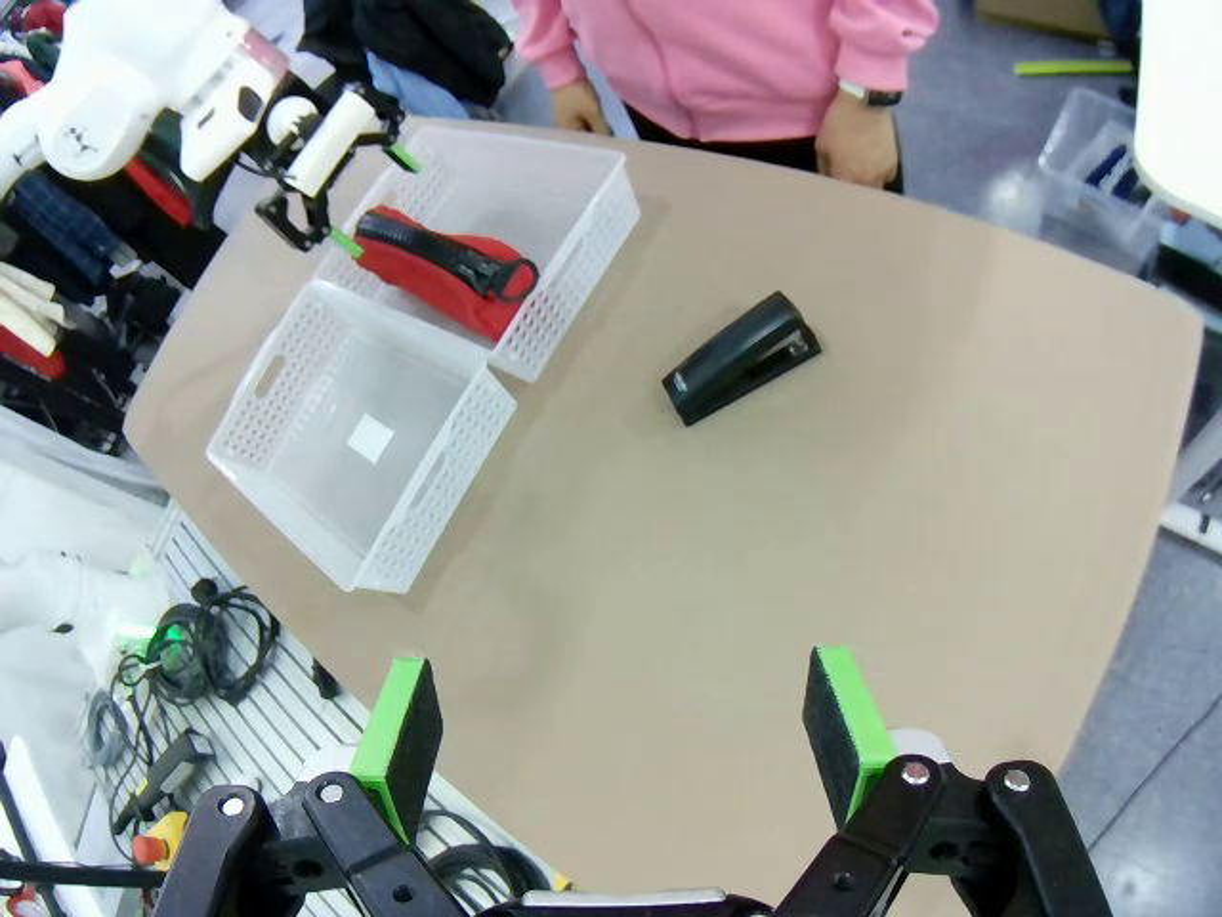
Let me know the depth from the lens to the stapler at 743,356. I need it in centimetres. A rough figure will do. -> 48
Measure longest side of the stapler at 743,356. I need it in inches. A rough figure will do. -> 4
